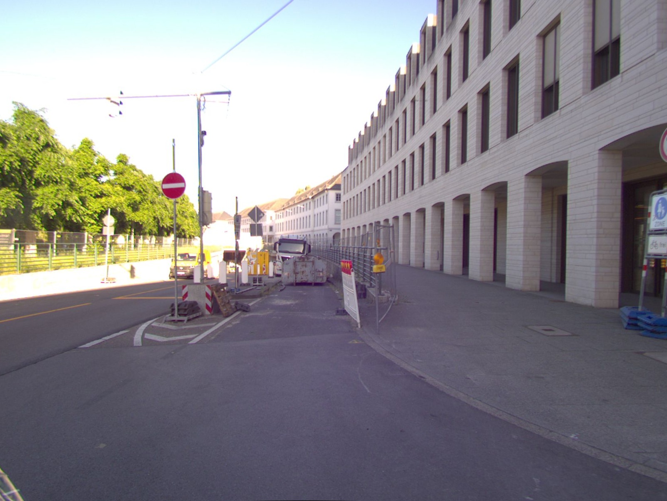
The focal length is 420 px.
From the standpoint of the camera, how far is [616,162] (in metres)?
10.2

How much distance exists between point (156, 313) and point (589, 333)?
32.0ft

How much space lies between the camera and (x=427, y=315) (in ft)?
31.5

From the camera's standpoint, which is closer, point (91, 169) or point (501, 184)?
point (501, 184)

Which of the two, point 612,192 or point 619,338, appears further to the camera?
point 612,192

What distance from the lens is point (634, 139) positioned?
31.3 feet

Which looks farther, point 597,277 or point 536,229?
point 536,229

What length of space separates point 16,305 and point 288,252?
2115cm

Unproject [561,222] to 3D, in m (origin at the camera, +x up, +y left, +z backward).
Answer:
(1.09, -9.03, -17.15)

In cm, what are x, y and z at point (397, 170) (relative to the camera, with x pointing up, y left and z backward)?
(635, -524, -3465)

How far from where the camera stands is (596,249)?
10.2 m

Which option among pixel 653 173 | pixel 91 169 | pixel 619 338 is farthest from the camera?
pixel 91 169

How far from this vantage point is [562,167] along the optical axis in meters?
13.0

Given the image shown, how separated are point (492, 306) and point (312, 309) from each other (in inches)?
186

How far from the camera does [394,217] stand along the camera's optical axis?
3436cm

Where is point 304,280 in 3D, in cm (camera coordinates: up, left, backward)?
(-152, 156, -2186)

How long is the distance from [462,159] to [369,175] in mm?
26699

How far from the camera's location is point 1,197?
21886 mm

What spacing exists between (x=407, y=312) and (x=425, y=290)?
4.75 metres

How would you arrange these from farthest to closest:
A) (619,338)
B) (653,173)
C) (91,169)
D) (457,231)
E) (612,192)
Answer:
(91,169), (457,231), (653,173), (612,192), (619,338)

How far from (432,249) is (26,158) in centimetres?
2655

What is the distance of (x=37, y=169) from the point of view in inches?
1078

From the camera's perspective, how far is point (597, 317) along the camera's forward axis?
29.7ft
